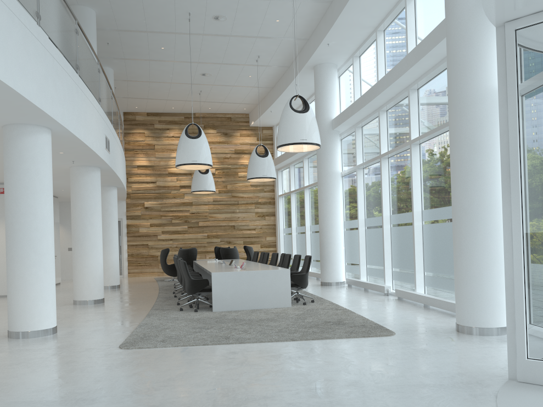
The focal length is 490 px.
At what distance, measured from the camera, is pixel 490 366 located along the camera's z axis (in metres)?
4.68

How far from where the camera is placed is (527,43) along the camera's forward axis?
4.27 metres

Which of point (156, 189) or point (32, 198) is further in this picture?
point (156, 189)

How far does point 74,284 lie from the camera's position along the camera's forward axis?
35.3 feet

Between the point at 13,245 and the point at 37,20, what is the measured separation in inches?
122

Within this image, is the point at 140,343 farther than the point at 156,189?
No

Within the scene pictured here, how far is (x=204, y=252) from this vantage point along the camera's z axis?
65.8 ft

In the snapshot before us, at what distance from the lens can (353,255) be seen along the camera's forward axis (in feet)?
44.8

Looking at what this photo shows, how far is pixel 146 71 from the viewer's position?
611 inches

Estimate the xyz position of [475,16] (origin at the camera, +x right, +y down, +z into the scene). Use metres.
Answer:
(2.61, -2.37, 6.41)

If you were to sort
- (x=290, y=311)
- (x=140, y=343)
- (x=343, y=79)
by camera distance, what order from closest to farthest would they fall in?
1. (x=140, y=343)
2. (x=290, y=311)
3. (x=343, y=79)

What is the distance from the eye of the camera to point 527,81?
4254 millimetres

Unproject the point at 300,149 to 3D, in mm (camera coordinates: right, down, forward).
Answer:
(578, -1065, 9792)

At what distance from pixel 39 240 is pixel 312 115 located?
534cm

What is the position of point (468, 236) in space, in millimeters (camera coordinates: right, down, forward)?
(2536, 427, 6287)

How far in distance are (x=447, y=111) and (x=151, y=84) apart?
11072 mm

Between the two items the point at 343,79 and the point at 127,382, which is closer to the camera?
the point at 127,382

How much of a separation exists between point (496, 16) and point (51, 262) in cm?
648

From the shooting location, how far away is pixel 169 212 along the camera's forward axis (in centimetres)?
2000

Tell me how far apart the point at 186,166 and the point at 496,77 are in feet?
22.9

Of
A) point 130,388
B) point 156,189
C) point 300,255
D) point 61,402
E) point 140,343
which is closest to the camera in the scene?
point 61,402

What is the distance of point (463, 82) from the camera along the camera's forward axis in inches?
254

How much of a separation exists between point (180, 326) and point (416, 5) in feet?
25.0
